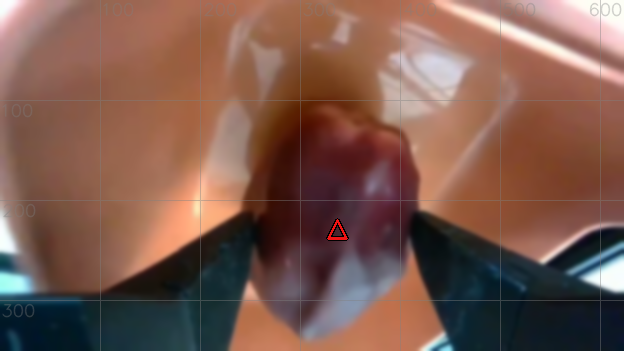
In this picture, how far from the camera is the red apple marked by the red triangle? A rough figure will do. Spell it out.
four inches
